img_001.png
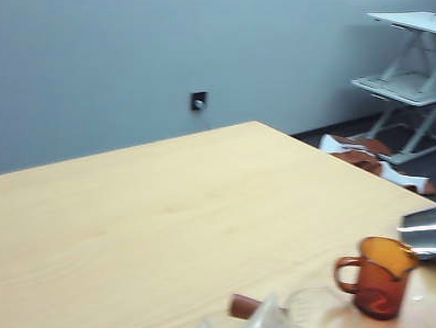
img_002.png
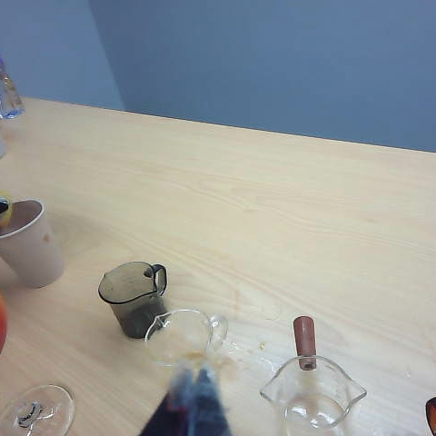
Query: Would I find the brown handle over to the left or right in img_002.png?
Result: Right
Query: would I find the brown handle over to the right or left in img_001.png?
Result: Right
